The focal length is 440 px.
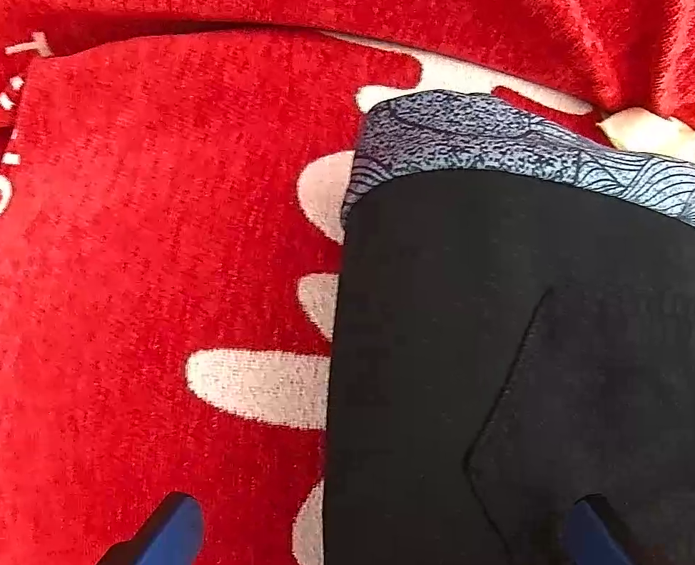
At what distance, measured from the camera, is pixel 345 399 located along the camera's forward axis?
117 mm

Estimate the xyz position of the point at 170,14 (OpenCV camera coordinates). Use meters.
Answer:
(-0.090, -0.140, 0.182)

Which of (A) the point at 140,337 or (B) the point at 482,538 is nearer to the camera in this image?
(B) the point at 482,538

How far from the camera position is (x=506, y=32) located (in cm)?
18.8

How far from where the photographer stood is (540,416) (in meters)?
0.107

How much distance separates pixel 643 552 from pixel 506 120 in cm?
13.1

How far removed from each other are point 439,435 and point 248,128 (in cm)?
16.4

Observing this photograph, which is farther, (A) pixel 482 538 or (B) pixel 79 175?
(B) pixel 79 175

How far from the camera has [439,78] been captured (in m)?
0.218

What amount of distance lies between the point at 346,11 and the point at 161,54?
94 millimetres

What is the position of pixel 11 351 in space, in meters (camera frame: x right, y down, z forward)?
(-0.157, 0.022, 0.160)

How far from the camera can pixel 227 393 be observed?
160mm

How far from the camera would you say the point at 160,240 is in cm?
17.9

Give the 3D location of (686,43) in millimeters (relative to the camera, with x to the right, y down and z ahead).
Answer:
(171, -140, 158)

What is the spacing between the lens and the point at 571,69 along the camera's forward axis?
19.9 cm

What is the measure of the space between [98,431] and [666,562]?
0.189 meters

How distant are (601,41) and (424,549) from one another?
239mm

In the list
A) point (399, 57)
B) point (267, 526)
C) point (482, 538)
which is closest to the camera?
point (482, 538)

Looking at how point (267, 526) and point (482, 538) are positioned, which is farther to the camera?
point (267, 526)

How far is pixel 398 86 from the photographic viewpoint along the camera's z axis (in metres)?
0.213

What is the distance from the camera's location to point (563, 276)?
0.392ft

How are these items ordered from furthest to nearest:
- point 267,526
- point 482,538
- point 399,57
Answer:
point 399,57 → point 267,526 → point 482,538

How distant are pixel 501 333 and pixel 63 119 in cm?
23.6
